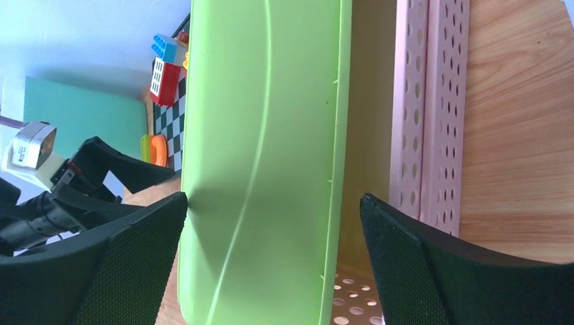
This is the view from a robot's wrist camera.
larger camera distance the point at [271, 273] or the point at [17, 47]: the point at [17, 47]
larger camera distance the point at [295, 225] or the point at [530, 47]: the point at [530, 47]
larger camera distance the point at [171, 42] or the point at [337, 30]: the point at [171, 42]
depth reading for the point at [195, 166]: 5.8 inches
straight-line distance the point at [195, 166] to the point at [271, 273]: 2.6 inches
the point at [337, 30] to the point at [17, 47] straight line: 31.0 inches
